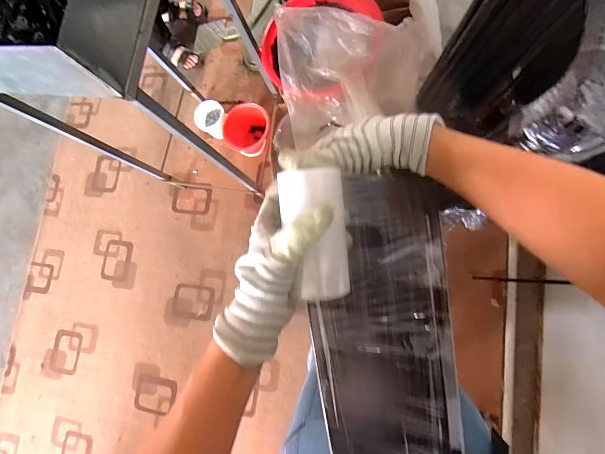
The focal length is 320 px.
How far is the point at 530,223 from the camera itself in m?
0.236

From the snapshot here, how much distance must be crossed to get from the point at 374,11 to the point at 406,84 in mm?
217

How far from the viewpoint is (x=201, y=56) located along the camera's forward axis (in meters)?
1.368

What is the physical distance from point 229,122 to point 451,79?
0.747 meters

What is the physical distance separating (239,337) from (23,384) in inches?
60.51

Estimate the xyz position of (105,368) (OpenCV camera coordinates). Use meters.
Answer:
(-0.768, 0.551, 1.262)

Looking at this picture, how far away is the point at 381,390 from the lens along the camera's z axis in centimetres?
28.2

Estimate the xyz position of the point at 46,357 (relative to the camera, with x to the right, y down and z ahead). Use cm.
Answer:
(-100.1, 50.9, 126.4)

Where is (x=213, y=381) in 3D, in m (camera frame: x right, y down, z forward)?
(-0.068, 0.118, 0.249)

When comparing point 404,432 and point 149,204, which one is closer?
point 404,432

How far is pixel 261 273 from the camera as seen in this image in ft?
0.791

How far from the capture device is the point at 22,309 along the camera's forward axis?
1282 mm

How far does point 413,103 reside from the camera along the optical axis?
93.4cm

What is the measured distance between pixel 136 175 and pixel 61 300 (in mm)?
586

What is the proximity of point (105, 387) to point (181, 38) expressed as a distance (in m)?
1.490

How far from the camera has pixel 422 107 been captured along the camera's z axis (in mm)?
932

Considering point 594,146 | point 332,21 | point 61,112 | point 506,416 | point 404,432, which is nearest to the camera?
point 404,432

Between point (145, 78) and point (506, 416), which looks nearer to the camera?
point (506, 416)

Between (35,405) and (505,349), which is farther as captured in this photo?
(35,405)

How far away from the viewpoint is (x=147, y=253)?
4.267 ft

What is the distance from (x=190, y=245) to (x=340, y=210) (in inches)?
45.31

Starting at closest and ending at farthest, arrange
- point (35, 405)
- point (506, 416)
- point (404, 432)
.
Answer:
point (404, 432)
point (506, 416)
point (35, 405)

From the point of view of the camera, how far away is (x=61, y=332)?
129.5 centimetres
